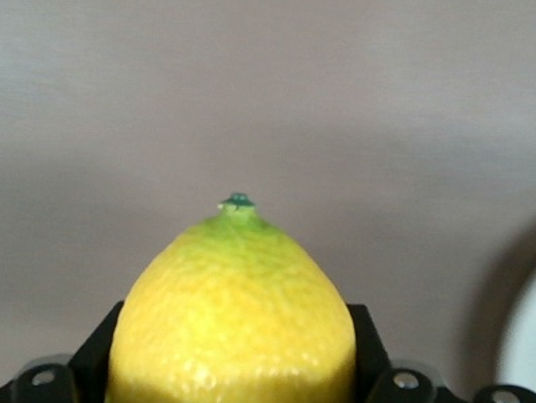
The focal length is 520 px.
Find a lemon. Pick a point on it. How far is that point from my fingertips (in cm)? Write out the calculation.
Where the fingertips would meet: pixel (240, 342), depth ≈ 16.4 cm
Lemon: pixel (232, 367), depth ≈ 11.3 cm
Ahead = object depth − fingertip depth = 11.3 − 16.4 = -5.1 cm
Right of the fingertips ≈ 0.1 cm
Down from the fingertips ≈ -1.4 cm
Straight-line distance = √(ahead² + right² + down²) = √((-5.1)² + 0.1² + (-1.4)²) = 5.3 cm
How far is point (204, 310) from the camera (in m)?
0.121
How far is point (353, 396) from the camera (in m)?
0.125
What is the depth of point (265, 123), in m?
0.278
